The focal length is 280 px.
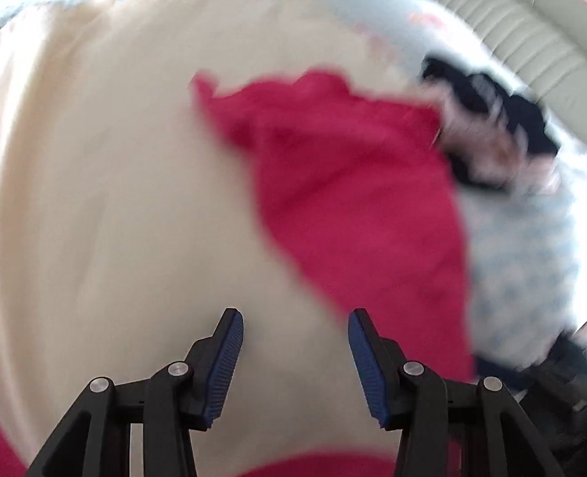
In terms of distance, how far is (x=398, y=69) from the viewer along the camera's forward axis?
0.293m

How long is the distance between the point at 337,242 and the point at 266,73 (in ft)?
0.555

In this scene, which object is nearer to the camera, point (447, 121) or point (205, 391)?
point (205, 391)

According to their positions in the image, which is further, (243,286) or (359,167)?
(359,167)

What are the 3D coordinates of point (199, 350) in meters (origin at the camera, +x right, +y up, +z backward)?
(-0.032, -0.038, -0.086)

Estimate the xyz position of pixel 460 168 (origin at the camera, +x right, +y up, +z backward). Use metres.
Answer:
(0.156, 0.067, -0.223)

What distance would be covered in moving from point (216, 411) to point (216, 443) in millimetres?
56

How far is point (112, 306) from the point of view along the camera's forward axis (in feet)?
0.375

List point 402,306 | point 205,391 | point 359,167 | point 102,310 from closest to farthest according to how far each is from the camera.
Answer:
point 205,391 → point 102,310 → point 402,306 → point 359,167

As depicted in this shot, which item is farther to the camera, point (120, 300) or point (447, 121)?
point (447, 121)

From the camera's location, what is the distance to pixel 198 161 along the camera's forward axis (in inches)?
6.42

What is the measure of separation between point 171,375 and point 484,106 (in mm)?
301

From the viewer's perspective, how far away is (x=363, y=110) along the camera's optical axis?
201mm

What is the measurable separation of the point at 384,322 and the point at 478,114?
21.5 cm

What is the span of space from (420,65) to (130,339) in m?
0.458

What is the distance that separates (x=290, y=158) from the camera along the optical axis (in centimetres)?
17.0

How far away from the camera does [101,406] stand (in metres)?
0.053

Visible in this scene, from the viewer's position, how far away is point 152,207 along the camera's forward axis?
0.143 meters

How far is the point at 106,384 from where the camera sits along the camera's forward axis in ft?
0.206

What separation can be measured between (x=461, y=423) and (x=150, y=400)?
9.2 centimetres

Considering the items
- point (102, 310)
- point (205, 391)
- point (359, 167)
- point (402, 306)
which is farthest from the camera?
point (359, 167)

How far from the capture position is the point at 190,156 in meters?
0.163

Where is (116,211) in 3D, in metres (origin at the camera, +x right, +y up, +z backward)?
(-0.102, 0.016, -0.137)
